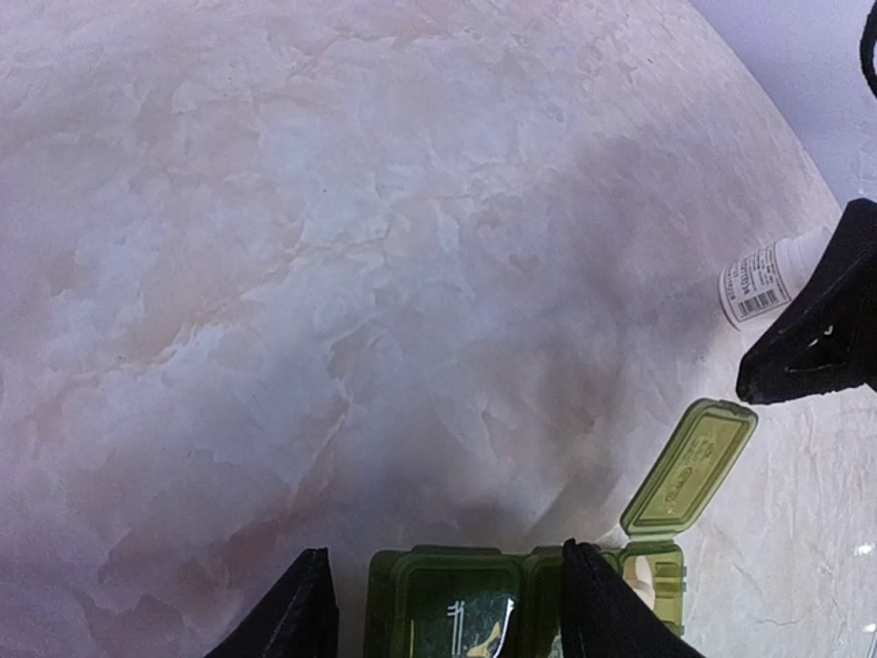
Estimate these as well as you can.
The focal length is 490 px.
Does the white bottle @ (x=757, y=288) fail to be nearer the lens than the lid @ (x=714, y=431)? -> Yes.
After a pan to centre the white bottle @ (x=757, y=288) that stops halfway, on which side of centre does the white bottle @ (x=757, y=288) remain, right or left? -> Right.
Assuming the lid and the white bottle @ (x=757, y=288) were identical in real size, which would cover more pixels, the white bottle @ (x=757, y=288) or the lid? -> The lid.
Which border of the frame, right or left, lies furthest from the lid? -> Left.
